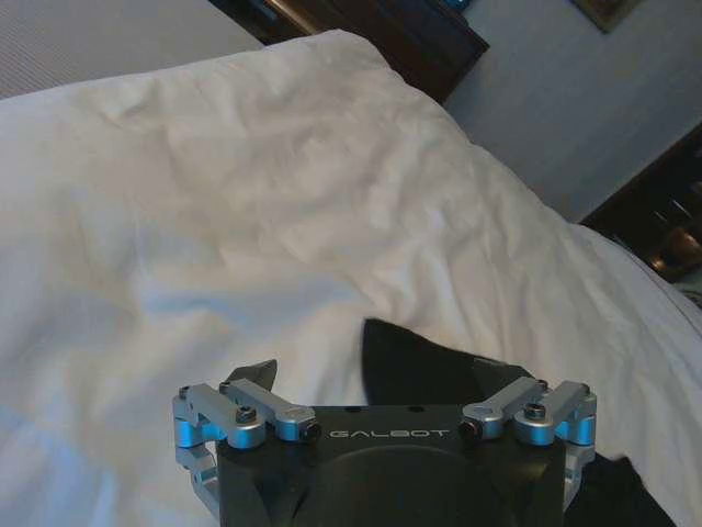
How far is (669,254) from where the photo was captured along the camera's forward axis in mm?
2244

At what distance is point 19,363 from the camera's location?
172mm

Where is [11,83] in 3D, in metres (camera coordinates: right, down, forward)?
(-0.440, -0.238, 0.551)

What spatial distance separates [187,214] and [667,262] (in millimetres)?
2636

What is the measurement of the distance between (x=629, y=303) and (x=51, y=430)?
1223mm

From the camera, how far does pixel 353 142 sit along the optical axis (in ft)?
2.111

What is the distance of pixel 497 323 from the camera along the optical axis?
510mm

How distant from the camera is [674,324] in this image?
1.073 m

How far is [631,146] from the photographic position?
3.212m

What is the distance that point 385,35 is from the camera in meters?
2.638

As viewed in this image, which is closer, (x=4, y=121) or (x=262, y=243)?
(x=4, y=121)

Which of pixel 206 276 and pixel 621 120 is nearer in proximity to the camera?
pixel 206 276

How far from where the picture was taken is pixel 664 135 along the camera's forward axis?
3141 mm

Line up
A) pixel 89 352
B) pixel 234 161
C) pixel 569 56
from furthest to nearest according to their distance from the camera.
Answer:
pixel 569 56 → pixel 234 161 → pixel 89 352

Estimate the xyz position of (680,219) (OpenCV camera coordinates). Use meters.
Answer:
(2.374, -0.366, 3.113)

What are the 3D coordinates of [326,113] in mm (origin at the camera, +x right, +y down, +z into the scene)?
(-41, -234, 647)

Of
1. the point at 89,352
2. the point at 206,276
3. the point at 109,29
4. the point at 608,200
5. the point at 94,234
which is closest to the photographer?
the point at 89,352

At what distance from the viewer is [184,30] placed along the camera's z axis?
1.015 metres

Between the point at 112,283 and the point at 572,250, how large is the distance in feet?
3.890

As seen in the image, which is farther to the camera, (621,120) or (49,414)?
(621,120)

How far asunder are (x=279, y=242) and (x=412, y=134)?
0.622m

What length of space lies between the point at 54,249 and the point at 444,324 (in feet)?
1.119

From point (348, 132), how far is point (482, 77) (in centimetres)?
289.0
